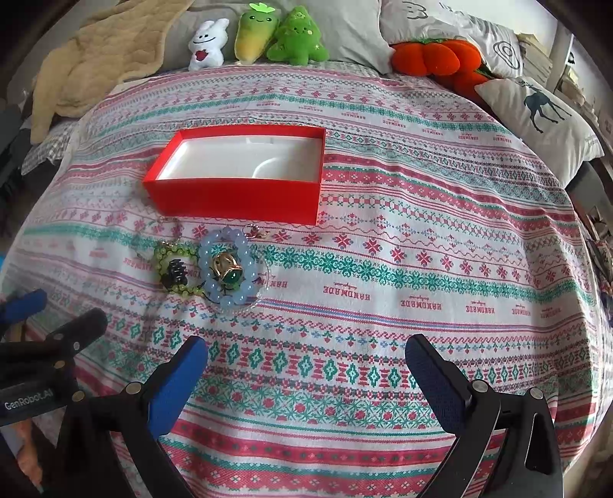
quick q: point <144, 281> under 30 centimetres from the cam?
Answer: Yes
What's the depth to point <215, 301>? Use centimetres. Roughly is fine.
Answer: Approximately 19 centimetres
Let me know the depth of point <347, 78>. Use centimetres. Roughly is fine.
Answer: Approximately 35 centimetres
What depth would a depth sensor at the camera report for point <413, 372>? Use centimetres. Roughly is fine.
Answer: Approximately 9 centimetres
So how far away from us is point <270, 159> in this picture? Use centimetres. Roughly is fine.
Answer: Approximately 22 centimetres
